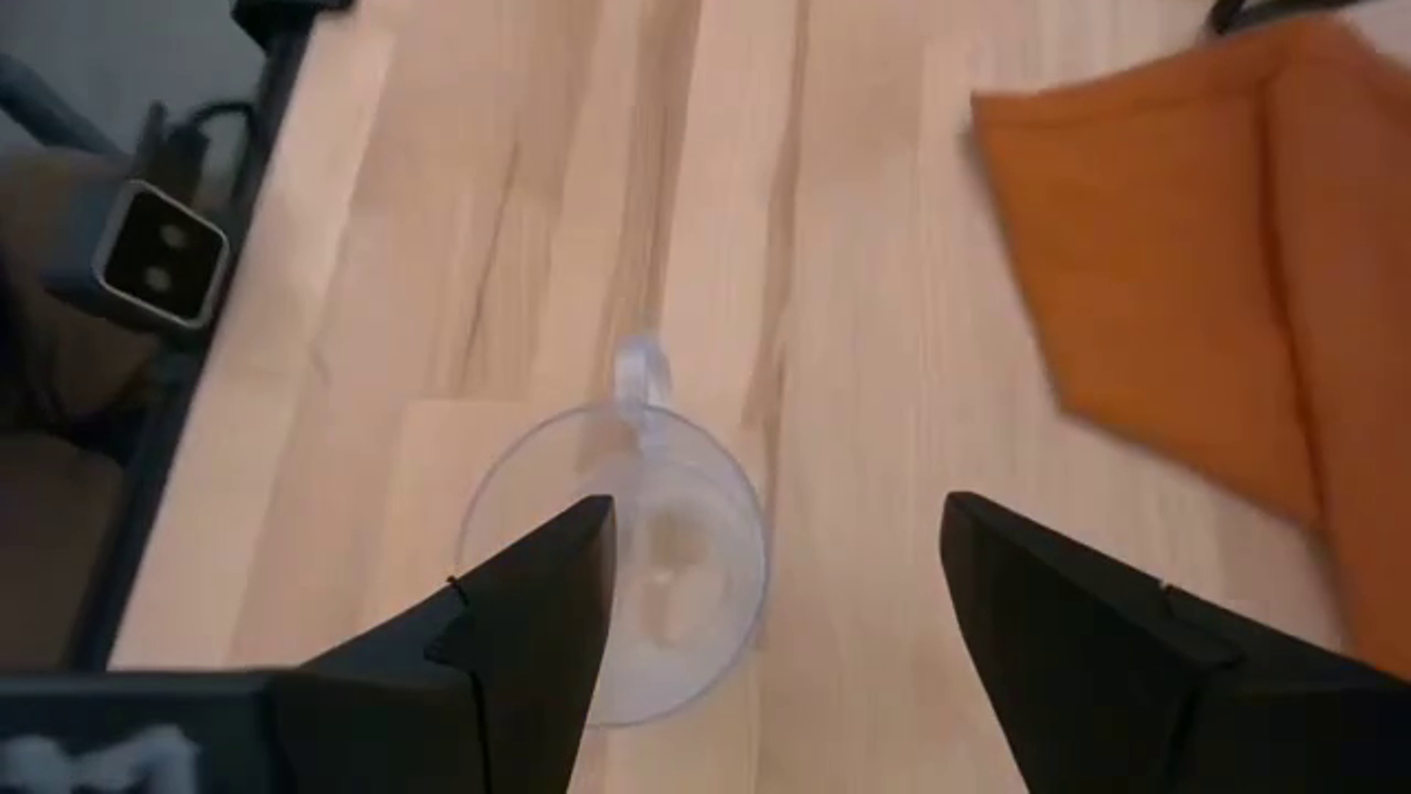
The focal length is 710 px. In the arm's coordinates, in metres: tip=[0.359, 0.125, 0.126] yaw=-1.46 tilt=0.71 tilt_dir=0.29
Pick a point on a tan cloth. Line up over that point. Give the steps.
Tan cloth: at (1202, 175)
Spot straight below the gripper: (802, 588)
Offset right in the picture ~ 0.150 m
Offset up in the picture ~ 0.141 m
Picture right, in the arm's axes = (cos(yaw), sin(yaw)) = (cos(-1.46), sin(-1.46)) = (0.111, -0.994)
Picture up, in the arm's axes = (-sin(yaw), cos(yaw)) = (0.994, 0.111)
Move = offset right * picture right + offset up * picture up = 0.150 * (0.111, -0.994) + 0.141 * (0.994, 0.111) = (0.157, -0.133) m
Goal = tip + move = (0.359, 0.125) + (0.157, -0.133) = (0.516, -0.008) m
Distance to move = sqrt(0.157**2 + (-0.133)**2) = 0.206 m
Lined up to begin with (within 0.02 m)? 0.206 >= 0.02, so no
